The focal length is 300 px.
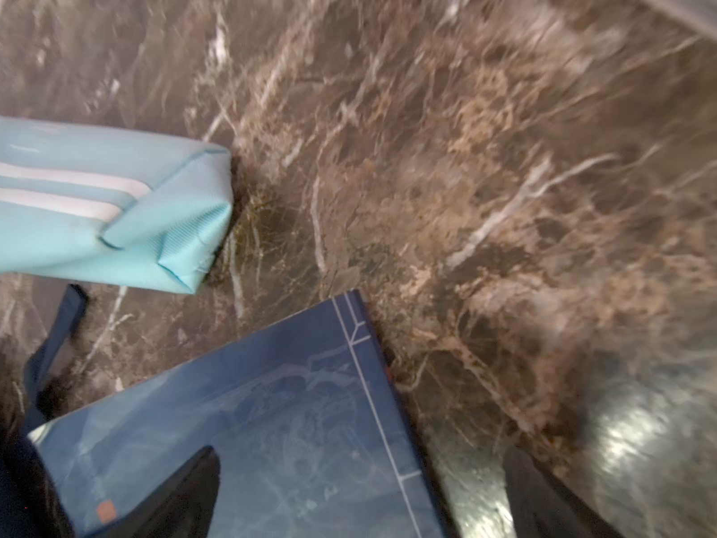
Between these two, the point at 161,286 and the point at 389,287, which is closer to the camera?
the point at 389,287

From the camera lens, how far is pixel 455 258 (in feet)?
0.38

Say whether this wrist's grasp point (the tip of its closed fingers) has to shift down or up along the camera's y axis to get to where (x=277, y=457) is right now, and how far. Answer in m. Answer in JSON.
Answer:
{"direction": "down", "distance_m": 0.030}

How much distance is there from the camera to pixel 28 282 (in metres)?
0.25

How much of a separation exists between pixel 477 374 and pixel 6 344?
381 millimetres

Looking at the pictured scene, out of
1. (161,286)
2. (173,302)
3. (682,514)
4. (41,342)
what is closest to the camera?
(682,514)

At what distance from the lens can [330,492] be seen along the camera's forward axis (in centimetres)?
12.7

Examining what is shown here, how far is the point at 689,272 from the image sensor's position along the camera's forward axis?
3.51 inches

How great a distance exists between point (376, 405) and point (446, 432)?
2.8 cm

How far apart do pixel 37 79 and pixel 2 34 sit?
8.5cm

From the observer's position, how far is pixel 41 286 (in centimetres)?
23.9

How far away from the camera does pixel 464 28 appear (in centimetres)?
11.6

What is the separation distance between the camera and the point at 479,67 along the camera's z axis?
113mm

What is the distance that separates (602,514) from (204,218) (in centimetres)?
17.8

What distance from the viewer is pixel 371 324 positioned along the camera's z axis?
0.13 meters

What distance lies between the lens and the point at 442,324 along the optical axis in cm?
11.7

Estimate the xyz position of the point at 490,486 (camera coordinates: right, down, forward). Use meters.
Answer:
(0.048, 0.074, 0.108)

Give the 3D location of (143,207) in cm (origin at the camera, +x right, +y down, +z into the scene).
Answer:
(-8.3, -2.2, 11.6)

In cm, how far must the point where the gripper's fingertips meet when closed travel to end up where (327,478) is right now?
4.9

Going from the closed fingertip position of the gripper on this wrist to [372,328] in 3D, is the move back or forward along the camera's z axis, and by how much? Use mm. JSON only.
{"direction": "forward", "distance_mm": 33}

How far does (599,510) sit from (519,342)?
0.175ft

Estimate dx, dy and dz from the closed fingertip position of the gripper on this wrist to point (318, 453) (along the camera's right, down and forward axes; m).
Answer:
(-0.016, 0.024, 0.036)

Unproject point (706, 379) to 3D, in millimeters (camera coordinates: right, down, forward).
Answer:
(101, 30, 87)

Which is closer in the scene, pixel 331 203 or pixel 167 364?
pixel 331 203

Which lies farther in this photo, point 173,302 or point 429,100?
point 173,302

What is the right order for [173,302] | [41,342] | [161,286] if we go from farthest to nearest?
1. [41,342]
2. [173,302]
3. [161,286]

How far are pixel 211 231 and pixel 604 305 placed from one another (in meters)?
0.15
